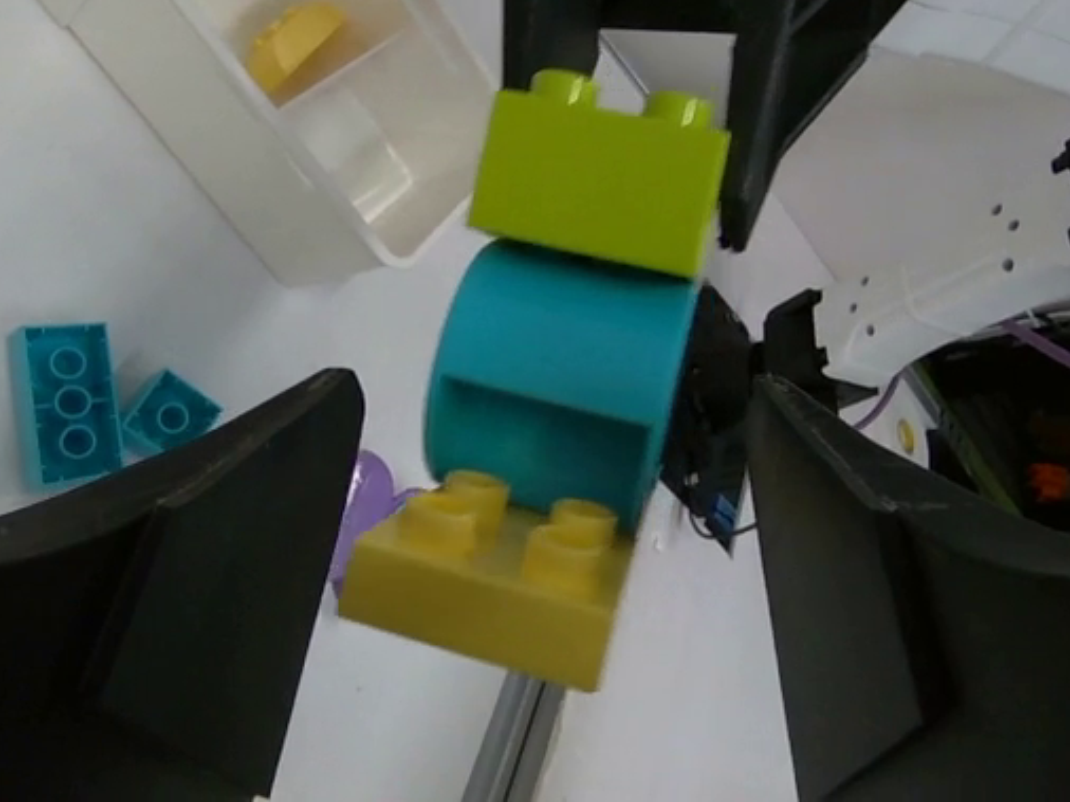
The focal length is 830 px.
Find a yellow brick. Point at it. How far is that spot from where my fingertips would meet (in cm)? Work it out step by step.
Where the fingertips would meet: pixel (541, 394), depth ≈ 14.9 cm
Yellow brick: pixel (478, 578), depth ≈ 9.4 cm
Forward = object depth - fingertip depth = 9.4 - 14.9 = -5.5 cm
Right of the fingertips ≈ -0.5 cm
Down from the fingertips ≈ 1.5 cm
Distance = sqrt(forward^2 + right^2 + down^2) = sqrt((-5.5)^2 + (-0.5)^2 + 1.5^2) = 5.7 cm
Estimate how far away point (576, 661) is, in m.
0.094
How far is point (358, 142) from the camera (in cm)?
49.7
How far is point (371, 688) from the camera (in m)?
0.411
